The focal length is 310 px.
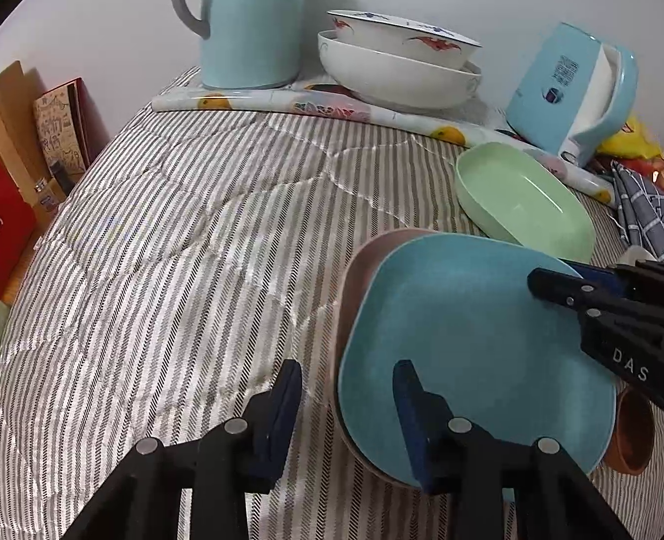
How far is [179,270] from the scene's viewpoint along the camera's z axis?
0.177 metres

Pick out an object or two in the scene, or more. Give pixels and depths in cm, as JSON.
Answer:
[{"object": "striped quilt", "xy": [178, 244], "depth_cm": 18.8}]

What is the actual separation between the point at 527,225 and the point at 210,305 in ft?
0.870

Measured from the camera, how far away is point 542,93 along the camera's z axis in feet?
0.888

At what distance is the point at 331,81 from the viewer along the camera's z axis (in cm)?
33.9

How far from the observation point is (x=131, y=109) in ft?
1.449

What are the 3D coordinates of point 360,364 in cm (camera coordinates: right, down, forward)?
(1.3, 4.1, 12.9)

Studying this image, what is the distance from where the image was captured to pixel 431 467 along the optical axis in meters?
0.064

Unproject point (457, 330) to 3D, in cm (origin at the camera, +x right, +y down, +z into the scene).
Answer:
(6.9, 3.3, 15.5)

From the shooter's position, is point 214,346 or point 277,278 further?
point 277,278

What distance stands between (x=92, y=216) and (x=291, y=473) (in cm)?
24.4

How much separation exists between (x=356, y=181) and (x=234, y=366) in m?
0.164

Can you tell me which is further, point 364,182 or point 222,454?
point 364,182

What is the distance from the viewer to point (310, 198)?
21.9cm

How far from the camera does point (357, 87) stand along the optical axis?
266mm

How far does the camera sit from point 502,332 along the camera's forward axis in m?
0.152

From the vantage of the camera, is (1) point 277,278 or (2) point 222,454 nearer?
(2) point 222,454
